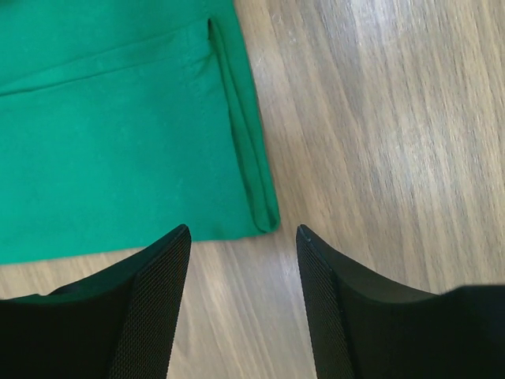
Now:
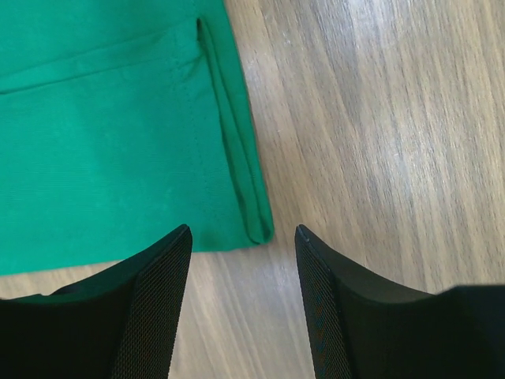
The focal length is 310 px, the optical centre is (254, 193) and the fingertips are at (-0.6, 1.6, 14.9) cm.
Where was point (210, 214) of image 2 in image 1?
[220, 204]
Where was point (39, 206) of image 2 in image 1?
[59, 197]
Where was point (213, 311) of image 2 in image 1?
[221, 298]
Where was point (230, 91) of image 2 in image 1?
[239, 87]
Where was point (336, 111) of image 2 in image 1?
[339, 106]
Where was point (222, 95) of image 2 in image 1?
[232, 90]
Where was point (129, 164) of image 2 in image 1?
[143, 157]
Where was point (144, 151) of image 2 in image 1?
[158, 145]
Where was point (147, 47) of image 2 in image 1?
[161, 46]
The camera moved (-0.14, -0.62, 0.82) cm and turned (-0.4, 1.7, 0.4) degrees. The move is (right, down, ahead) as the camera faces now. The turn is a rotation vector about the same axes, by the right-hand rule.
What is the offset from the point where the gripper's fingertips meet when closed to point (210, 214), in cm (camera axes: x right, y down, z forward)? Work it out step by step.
In image 1: (220, 204)
Lens distortion: small
With the camera's turn undone = (220, 204) rotated by (0.4, -1.7, -0.4) degrees = (211, 202)
Parallax in y = 202 − 214 = -12 px
Pixels from centre = 202 − 193 = 9 px
Depth = (focal length × move down − pixels from centre × move ahead) / parallax = (310 × (-0.62) − 9 × 0.82) / (-12) = (-192.2 − 7.38) / (-12) = -199.58 / (-12) = 16.6 cm
Right of the camera = (x − centre x) × depth / focal length = (210 − 254) × 16.6 / 310 = -2.4 cm
Down from the camera = (y − centre y) × depth / focal length = (214 − 193) × 16.6 / 310 = 1.1 cm
From the fingertips = (right, down, depth) − fingertips = (-2.4, 1.1, 16.6) − (-0.6, 1.6, 14.9) = (-1.8, -0.5, 1.7) cm
If I closed now, would that point be between the fingertips? maybe
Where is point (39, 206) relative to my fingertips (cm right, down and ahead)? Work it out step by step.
In image 1: (59, 197)
Lens distortion: small
With the camera's turn undone = (59, 197) rotated by (0.4, -1.7, -0.4) degrees = (46, 196)
Parallax in y = 196 − 206 = -10 px
Pixels from centre = 196 − 193 = 3 px
Depth = (focal length × move down − pixels from centre × move ahead) / parallax = (310 × (-0.62) − 3 × 0.82) / (-10) = (-192.2 − 2.46) / (-10) = -194.66 / (-10) = 19.5 cm
Right of the camera ≈ -13.8 cm
Down from the camera ≈ 0.8 cm
From the fingertips = (right, down, depth) − fingertips = (-13.8, 0.8, 19.5) − (-0.6, 1.6, 14.9) = (-13.2, -0.8, 4.6) cm
If I closed now, would that point be between the fingertips? no
